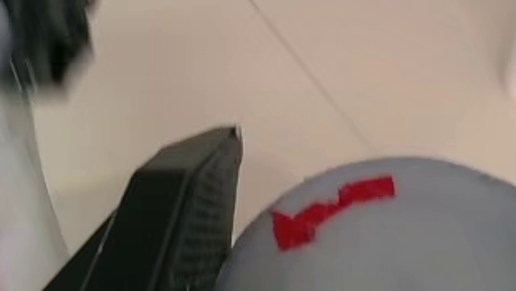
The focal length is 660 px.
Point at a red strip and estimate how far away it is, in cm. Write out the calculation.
Location: (295, 230)
Edge pixels: (275, 232), (395, 189)
Span in the image = √((395 - 275)² + (232 - 189)²) = 127 px
Actual span ≈ 1.6 cm
Depth = focal length × actual span / span in the image = 660 × 1.6 / 127 = 8.3 cm
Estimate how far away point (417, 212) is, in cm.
8.3
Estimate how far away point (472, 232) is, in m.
0.081
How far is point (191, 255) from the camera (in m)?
0.071
